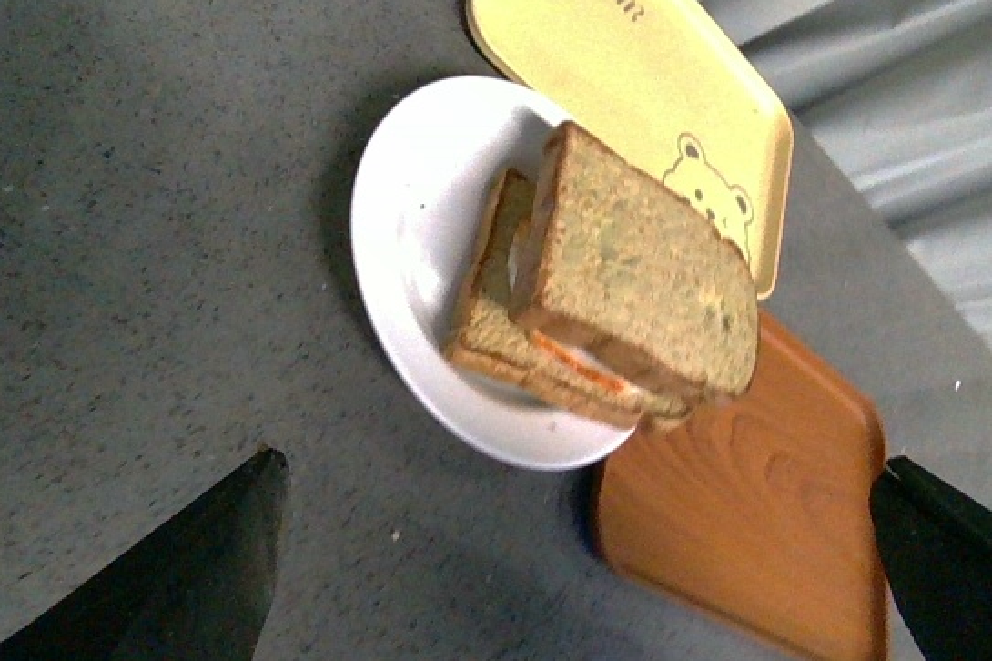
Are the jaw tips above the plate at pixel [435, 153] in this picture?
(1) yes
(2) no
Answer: 2
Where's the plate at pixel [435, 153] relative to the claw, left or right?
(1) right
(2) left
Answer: 2
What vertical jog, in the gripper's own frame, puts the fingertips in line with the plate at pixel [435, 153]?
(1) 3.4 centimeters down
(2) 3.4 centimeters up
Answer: 1
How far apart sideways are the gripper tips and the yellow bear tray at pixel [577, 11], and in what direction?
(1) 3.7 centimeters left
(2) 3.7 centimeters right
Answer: 2
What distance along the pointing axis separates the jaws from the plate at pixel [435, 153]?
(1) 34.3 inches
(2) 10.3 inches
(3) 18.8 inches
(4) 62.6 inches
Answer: 2
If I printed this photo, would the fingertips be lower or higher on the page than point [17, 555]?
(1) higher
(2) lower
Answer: 1
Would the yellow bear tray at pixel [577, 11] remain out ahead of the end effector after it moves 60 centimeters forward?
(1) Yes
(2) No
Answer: 2
